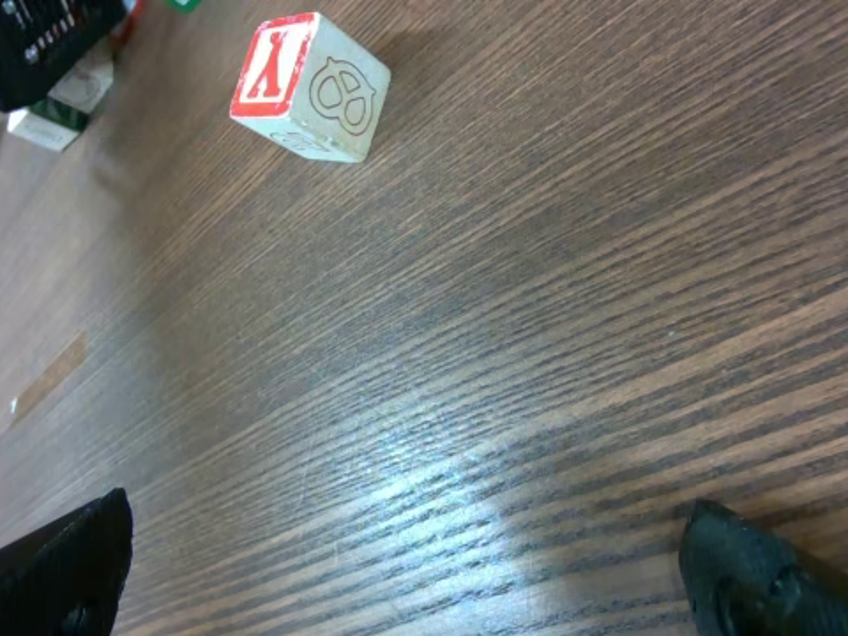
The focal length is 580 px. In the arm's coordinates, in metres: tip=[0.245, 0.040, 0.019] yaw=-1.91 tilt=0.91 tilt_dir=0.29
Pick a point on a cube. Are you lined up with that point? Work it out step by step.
Cube: at (313, 82)
Where the gripper would land if lowered straight down: (503, 515)
Error right in the picture ≈ -0.040 m
Error up in the picture ≈ 0.109 m
Picture right, in the arm's axes = (cos(yaw), sin(yaw)) = (cos(-1.91), sin(-1.91)) = (-0.333, -0.943)
Picture up, in the arm's axes = (-sin(yaw), cos(yaw)) = (0.943, -0.333)
Move = error right × picture right + error up × picture up = -0.040 × (-0.333, -0.943) + 0.109 × (0.943, -0.333) = (0.116, 0.001) m
New position = tip + move = (0.245, 0.040) + (0.116, 0.001) = (0.361, 0.041) m
Length of the move = √(0.116² + 0.001²) = 0.116 m
Lined up (within 0.02 m)? 0.116 ≥ 0.02, so no
